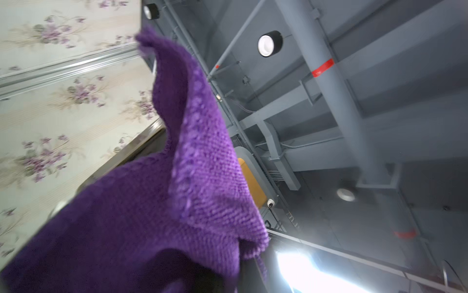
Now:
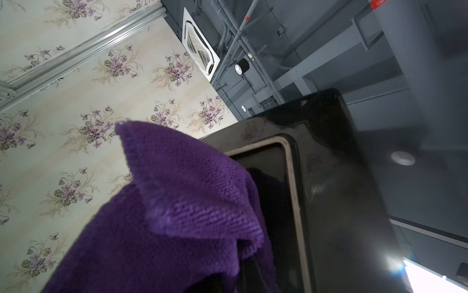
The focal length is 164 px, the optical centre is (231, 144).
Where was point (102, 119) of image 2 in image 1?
[52, 148]
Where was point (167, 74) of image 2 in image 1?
[138, 107]
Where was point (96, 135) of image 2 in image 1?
[39, 166]
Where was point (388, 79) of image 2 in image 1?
[329, 128]
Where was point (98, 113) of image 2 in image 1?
[47, 141]
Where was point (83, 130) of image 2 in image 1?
[21, 161]
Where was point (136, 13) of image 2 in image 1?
[113, 48]
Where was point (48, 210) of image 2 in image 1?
out of view
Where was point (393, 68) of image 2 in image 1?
[331, 120]
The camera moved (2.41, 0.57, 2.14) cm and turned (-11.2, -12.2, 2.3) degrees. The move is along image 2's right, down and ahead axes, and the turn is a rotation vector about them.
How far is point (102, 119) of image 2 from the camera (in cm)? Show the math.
Same point in image 1: (52, 148)
Lens distortion: small
Without the rotation = (52, 148) rotated by (11.2, 12.2, -2.3) degrees = (113, 123)
Disparity in x = 113 - 102 = 11 px
Pixels from centre = 113 - 231 = -118 px
Depth = (focal length * move right - pixels from centre * move ahead) / disparity = (164 * 2.41 - (-118) * 2.14) / 11 = (395.24 - (-252.52)) / 11 = 647.76 / 11 = 58.9 cm
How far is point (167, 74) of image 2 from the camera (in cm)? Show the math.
Same point in image 1: (138, 107)
Lens distortion: small, but non-square pixels can throw off triangulation
Depth ≈ 67.5 cm
